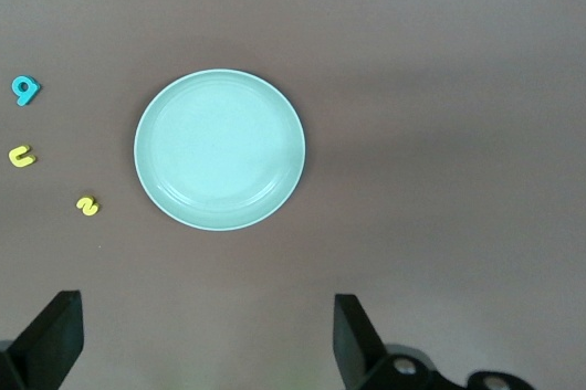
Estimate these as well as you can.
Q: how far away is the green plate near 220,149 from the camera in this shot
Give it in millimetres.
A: Approximately 519 millimetres
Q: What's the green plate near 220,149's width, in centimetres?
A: Approximately 19.9 centimetres
